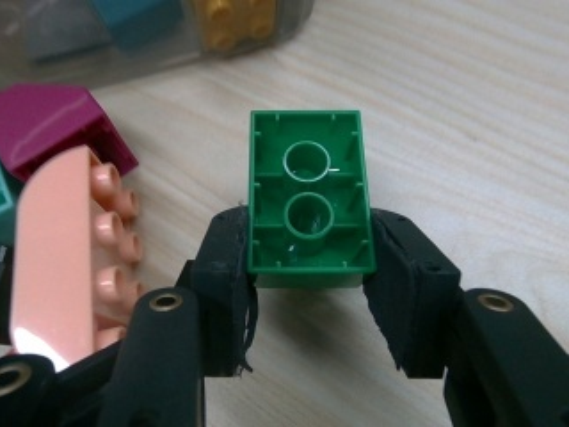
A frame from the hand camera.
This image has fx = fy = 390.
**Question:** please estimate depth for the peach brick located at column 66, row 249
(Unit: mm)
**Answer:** 97 millimeters

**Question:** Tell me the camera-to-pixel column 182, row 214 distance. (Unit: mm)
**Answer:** 135 millimeters

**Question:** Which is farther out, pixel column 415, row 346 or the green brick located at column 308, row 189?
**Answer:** the green brick located at column 308, row 189

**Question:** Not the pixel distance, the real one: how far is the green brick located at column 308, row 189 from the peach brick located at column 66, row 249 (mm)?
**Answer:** 63 millimeters

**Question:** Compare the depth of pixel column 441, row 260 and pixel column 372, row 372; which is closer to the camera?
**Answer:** pixel column 441, row 260

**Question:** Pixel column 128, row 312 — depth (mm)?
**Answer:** 87 millimeters

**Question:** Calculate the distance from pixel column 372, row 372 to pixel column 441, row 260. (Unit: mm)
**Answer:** 57 millimeters

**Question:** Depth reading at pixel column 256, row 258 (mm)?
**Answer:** 89 millimeters

